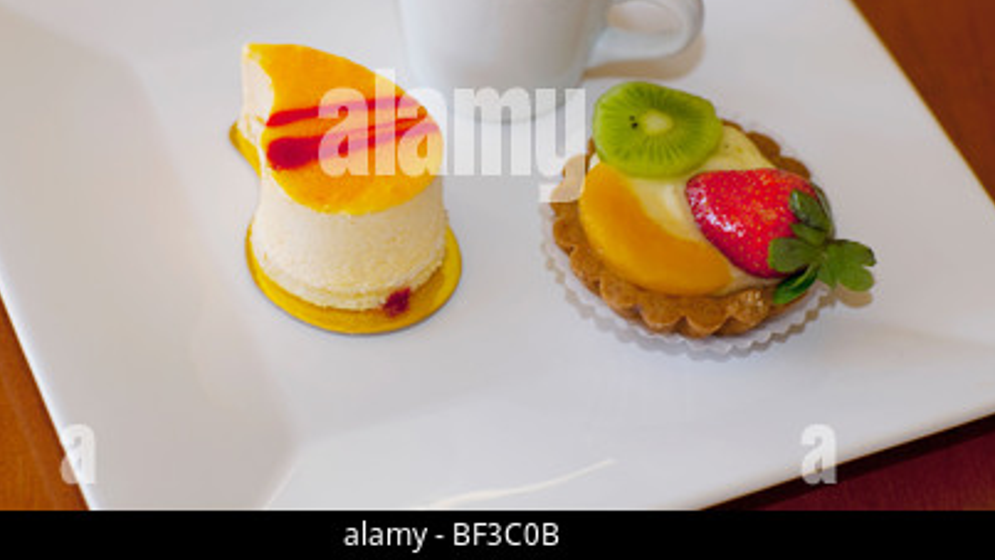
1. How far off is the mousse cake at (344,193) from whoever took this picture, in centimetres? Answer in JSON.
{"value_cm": 56.0}
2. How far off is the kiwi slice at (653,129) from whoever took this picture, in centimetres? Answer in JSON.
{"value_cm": 58.5}
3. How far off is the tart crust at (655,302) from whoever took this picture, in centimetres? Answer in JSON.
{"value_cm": 56.7}
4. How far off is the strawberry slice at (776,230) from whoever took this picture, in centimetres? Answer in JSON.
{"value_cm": 56.0}
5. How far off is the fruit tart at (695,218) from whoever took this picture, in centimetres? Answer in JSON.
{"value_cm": 56.9}
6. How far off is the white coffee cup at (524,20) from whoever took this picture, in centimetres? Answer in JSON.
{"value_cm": 60.0}
